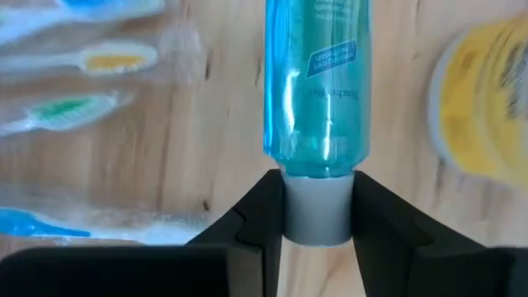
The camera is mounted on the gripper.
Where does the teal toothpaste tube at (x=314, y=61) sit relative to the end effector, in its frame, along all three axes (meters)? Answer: Left 0.003 metres; up 0.043 metres; back 0.009 metres.
